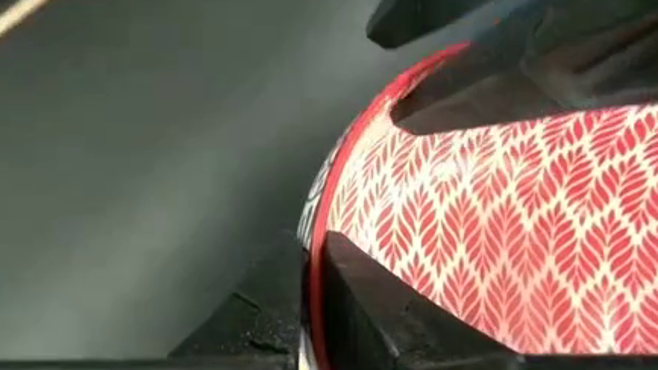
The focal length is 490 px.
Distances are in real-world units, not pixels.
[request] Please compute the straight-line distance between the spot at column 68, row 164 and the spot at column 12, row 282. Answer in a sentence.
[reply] A straight line from the spot at column 68, row 164 to the spot at column 12, row 282 would be 76 mm long.
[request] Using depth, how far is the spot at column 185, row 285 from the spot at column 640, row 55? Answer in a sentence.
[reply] The estimated distance from the spot at column 640, row 55 to the spot at column 185, row 285 is 263 mm.
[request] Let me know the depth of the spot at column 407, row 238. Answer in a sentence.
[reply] The distance between the lens and the spot at column 407, row 238 is 136 mm.
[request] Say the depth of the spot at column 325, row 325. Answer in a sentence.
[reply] The distance from the camera to the spot at column 325, row 325 is 92 mm.
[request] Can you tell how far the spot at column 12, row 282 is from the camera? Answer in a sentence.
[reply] From the lens, the spot at column 12, row 282 is about 266 mm away.
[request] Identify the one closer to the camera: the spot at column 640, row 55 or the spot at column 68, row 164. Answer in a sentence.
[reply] Comparing the spot at column 640, row 55 with the spot at column 68, row 164, the nearer to the camera is the spot at column 640, row 55.
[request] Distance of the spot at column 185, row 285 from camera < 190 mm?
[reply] No
